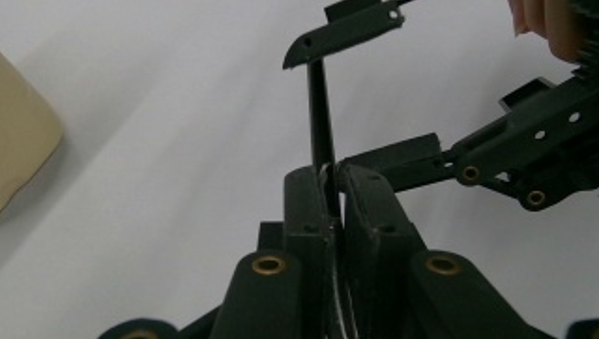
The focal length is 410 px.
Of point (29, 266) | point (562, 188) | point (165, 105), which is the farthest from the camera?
point (165, 105)

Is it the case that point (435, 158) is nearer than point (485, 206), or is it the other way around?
point (435, 158)

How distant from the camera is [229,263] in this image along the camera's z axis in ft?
0.68

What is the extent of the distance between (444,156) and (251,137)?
125 millimetres

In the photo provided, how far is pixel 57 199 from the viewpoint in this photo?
0.724 feet

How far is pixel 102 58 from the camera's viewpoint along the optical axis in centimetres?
26.2

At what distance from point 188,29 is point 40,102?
10.5 centimetres

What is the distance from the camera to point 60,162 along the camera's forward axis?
231 mm

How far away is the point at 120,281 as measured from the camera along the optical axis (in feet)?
0.66

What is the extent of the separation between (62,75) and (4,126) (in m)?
0.08

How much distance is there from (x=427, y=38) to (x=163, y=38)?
6.86 inches

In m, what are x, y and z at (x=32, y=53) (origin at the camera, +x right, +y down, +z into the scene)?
(-0.176, -0.076, 0.263)

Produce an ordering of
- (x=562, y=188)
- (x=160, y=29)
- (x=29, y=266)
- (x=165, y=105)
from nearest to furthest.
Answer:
1. (x=562, y=188)
2. (x=29, y=266)
3. (x=165, y=105)
4. (x=160, y=29)

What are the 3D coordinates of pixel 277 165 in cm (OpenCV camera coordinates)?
(-1.2, -0.2, 23.1)

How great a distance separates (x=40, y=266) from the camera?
0.20 m

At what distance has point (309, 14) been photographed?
0.913 ft

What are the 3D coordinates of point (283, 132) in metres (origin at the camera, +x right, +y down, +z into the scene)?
(-0.009, -0.022, 0.240)

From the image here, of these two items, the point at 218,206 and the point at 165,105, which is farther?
the point at 165,105

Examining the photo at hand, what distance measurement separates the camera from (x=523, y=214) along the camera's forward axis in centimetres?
22.0

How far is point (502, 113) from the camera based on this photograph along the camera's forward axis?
246 millimetres

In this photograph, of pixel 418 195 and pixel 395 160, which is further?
pixel 418 195

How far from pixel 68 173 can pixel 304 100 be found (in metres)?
0.14

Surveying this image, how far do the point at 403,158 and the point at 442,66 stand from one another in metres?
0.15
